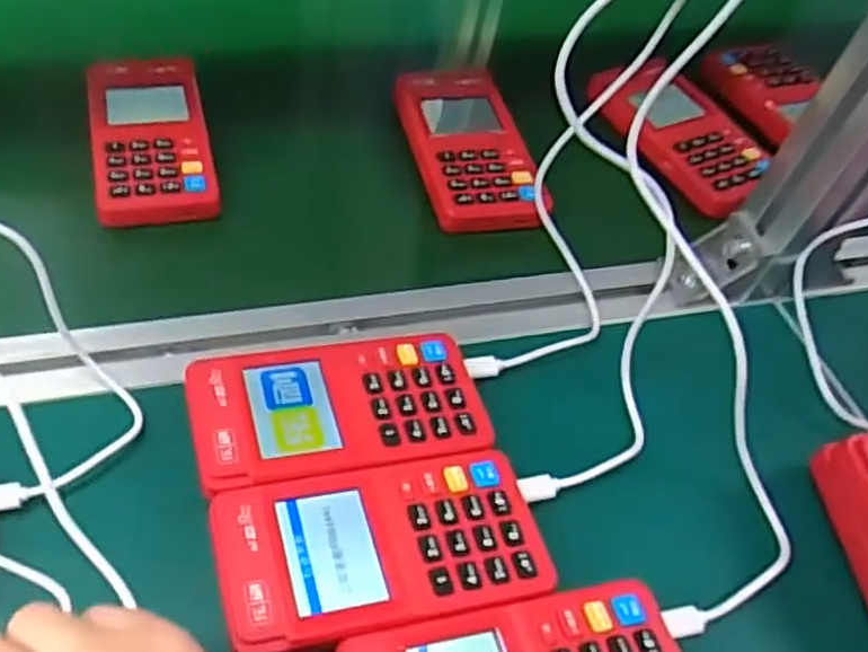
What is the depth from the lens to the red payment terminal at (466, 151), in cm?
51.5
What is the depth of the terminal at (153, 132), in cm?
49.9
